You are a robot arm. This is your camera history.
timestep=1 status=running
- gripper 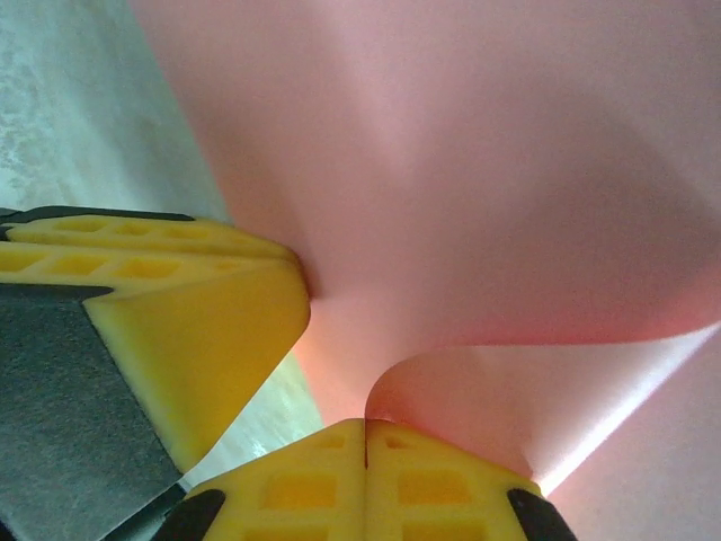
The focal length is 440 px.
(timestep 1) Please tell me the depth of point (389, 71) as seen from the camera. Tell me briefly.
From the lens, point (389, 71) is about 6.4 cm away.
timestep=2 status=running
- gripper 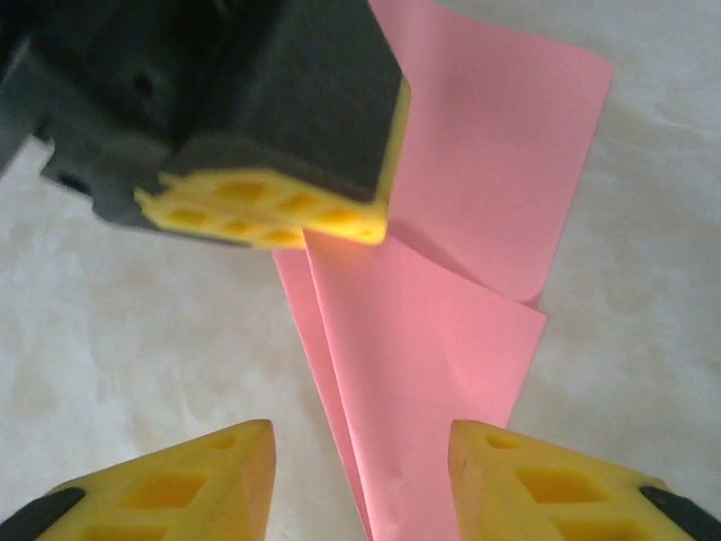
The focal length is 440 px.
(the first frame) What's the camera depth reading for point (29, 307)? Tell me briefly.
Along the camera's viewing axis, point (29, 307) is 6.5 cm out.
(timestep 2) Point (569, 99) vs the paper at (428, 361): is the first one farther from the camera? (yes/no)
Yes
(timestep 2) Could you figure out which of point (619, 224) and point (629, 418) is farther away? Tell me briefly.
Looking at point (619, 224) and point (629, 418), the one further back is point (619, 224).
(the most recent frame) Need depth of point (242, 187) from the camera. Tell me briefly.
Seen from the camera, point (242, 187) lies at a depth of 8.4 cm.
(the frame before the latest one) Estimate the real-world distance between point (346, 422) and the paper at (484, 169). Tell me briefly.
As the crow flies, point (346, 422) to the paper at (484, 169) is 5.5 cm.
